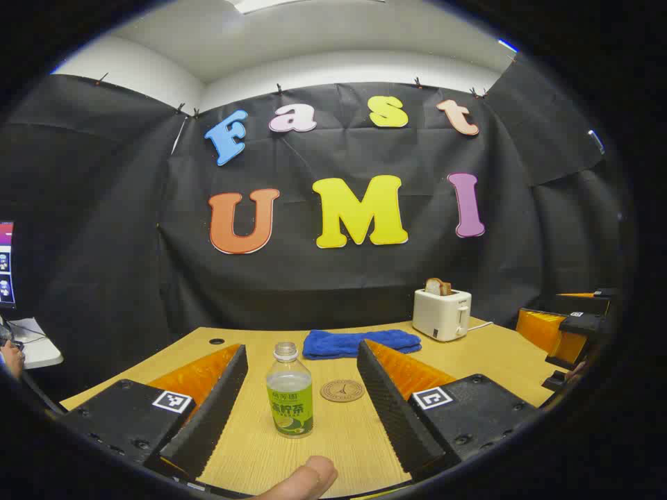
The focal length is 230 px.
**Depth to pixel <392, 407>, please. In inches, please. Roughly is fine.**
3

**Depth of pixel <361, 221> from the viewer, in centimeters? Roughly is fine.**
79

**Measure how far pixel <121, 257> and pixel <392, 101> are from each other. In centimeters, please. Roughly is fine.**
144

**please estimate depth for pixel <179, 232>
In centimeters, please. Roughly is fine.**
74

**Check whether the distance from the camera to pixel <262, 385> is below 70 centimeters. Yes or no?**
yes

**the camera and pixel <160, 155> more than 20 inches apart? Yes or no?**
yes

